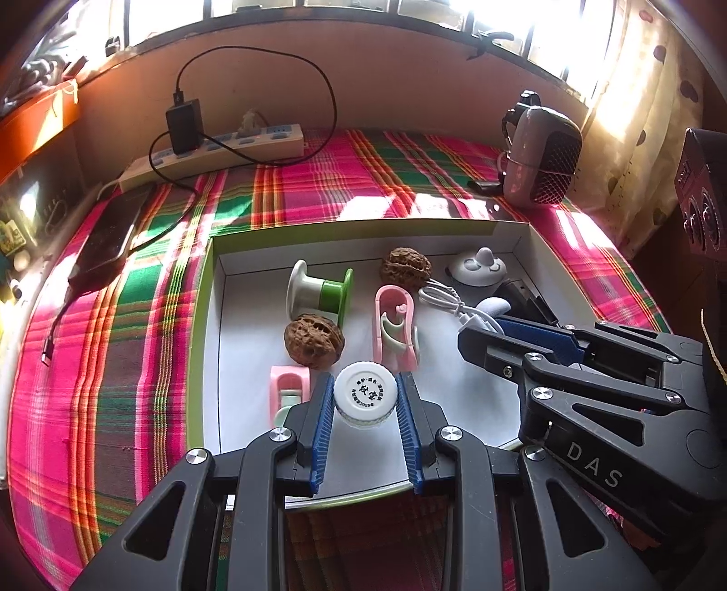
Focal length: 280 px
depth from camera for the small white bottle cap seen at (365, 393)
10.9 centimeters
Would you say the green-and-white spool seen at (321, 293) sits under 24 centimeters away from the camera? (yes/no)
yes
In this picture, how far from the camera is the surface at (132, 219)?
19.3 centimeters
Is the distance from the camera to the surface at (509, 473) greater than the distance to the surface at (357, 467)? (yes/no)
no
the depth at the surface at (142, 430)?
10.7 centimeters
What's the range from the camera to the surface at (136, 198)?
22.0 centimeters
